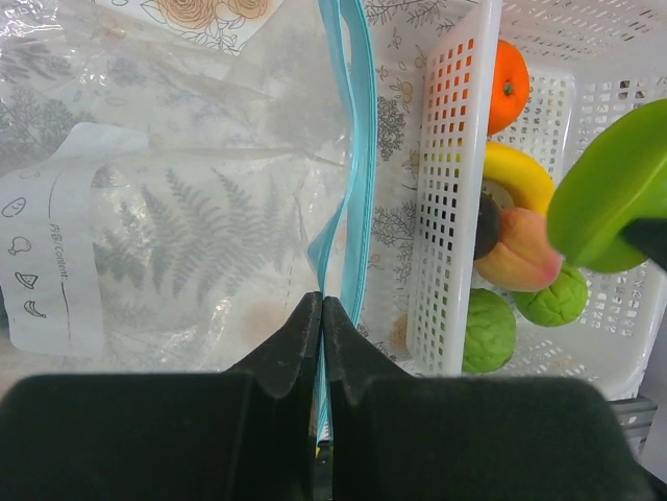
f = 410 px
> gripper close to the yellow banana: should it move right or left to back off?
left
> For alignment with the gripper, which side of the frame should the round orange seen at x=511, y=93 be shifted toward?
left
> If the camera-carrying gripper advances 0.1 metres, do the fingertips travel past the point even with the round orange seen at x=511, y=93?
no
